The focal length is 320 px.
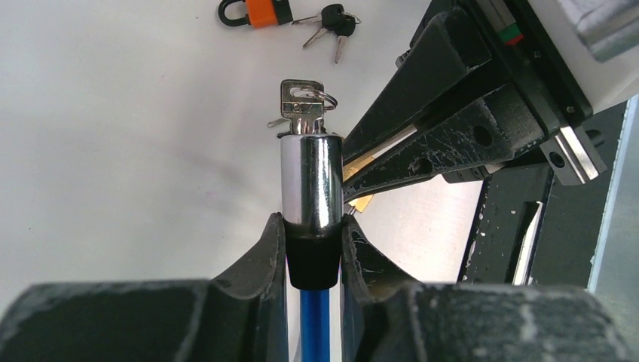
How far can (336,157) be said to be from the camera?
124 millimetres

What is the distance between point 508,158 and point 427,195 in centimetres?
22.5

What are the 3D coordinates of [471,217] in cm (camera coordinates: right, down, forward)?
(15.0, 3.5, 32.2)

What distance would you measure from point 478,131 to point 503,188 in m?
0.254

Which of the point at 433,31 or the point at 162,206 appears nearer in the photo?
the point at 433,31

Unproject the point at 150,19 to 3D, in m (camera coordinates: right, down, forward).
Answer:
(-0.176, -0.168, 0.331)

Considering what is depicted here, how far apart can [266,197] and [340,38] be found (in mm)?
179

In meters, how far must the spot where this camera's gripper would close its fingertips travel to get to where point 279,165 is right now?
0.180

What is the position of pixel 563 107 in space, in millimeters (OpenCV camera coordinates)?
(77, -24, 102)

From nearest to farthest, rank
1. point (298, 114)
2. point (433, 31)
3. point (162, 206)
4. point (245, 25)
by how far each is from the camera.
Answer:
1. point (433, 31)
2. point (298, 114)
3. point (162, 206)
4. point (245, 25)

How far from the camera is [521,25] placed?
99 millimetres

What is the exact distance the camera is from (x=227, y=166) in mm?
319

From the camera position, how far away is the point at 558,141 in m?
0.106

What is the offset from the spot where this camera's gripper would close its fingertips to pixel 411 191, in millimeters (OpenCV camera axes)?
(91, -8, 173)

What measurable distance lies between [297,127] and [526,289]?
0.104m

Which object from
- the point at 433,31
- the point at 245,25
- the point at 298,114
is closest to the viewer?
the point at 433,31

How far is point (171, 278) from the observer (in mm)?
307

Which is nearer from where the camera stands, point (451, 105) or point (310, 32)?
point (451, 105)

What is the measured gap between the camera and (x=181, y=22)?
0.332m

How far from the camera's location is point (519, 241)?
12.56 inches

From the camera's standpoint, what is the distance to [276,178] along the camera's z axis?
320mm

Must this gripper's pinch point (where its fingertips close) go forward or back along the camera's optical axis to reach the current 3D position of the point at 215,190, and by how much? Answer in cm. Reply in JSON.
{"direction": "forward", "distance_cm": 16.7}

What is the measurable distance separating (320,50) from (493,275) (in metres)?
0.285

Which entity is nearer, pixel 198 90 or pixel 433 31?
pixel 433 31

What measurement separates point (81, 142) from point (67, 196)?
0.054 m

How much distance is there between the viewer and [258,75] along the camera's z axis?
32.9cm

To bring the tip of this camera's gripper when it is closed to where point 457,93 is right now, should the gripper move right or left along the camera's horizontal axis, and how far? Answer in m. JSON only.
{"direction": "right", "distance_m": 0.052}
